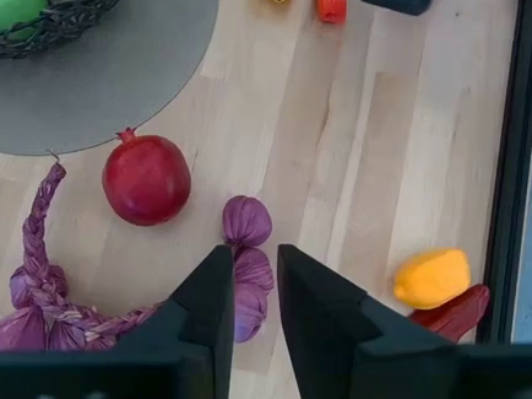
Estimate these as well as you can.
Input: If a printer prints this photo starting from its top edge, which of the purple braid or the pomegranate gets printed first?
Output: the pomegranate
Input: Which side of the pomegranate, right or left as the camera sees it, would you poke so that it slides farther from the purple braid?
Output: left
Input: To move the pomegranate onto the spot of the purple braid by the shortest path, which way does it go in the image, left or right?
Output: left
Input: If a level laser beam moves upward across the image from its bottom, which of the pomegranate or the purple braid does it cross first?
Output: the purple braid
